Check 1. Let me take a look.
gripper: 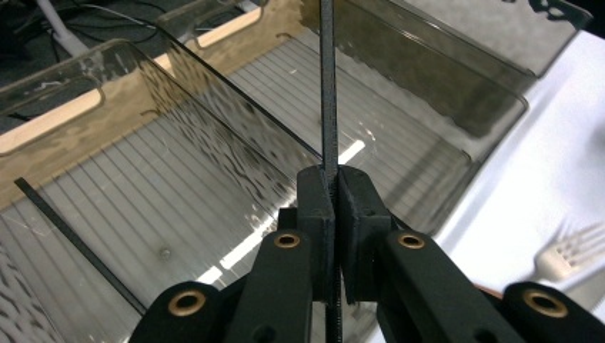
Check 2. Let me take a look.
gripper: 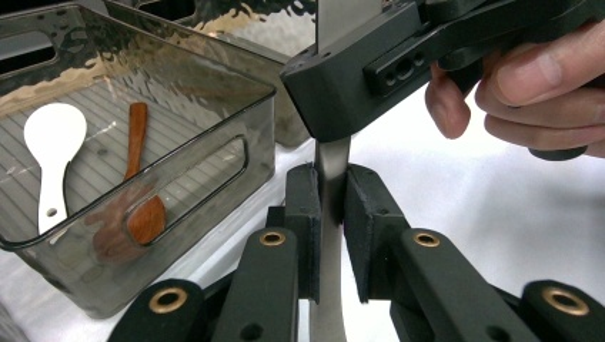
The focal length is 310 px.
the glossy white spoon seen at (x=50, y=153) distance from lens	23.3cm.
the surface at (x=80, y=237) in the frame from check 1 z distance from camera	22.5cm.
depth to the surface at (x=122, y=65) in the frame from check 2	31.5cm.
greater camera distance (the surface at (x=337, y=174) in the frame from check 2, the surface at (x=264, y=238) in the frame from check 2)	The surface at (x=337, y=174) in the frame from check 2.
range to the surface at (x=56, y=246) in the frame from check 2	12.1cm.
